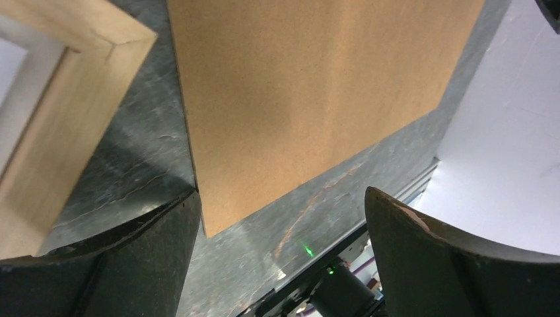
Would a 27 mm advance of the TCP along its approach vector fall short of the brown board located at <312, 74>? Yes
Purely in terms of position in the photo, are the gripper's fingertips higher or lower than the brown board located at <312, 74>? Lower.
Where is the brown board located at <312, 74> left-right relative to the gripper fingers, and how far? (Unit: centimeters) 1.8 cm right.
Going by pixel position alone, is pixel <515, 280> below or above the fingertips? Below.
